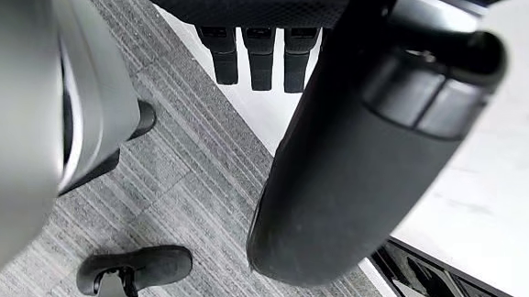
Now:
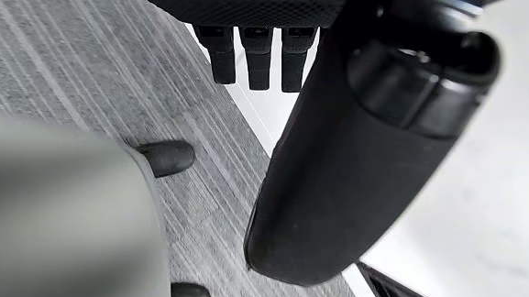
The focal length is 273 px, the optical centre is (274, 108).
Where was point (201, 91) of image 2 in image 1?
[156, 49]
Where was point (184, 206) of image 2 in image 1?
[153, 172]
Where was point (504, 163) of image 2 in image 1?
hidden
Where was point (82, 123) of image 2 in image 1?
hidden
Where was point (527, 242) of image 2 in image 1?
[488, 180]
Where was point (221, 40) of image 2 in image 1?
on the gripper
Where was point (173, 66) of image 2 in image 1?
[119, 22]
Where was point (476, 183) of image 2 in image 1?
hidden
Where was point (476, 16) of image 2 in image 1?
on the gripper
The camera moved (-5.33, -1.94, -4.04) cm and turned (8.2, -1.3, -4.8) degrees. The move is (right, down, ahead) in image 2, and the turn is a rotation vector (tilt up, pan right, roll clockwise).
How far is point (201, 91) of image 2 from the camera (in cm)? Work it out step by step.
In image 1: (156, 49)
Lens distortion: small
Without the rotation = (156, 49) rotated by (-8.2, 1.3, 4.8) degrees = (169, 80)
Parallax in x = 169 - 201 = -32 px
Pixels from centre = 169 - 274 = -105 px
Depth = (focal length * move right - pixels from centre * move ahead) / parallax = (273 * (-5.33) - (-105) * (-4.04)) / (-32) = (-1455.09 - 424.2) / (-32) = -1879.29 / (-32) = 58.7 cm
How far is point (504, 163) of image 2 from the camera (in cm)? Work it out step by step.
In image 1: hidden, so can't triangulate
Depth: about 17.4 cm
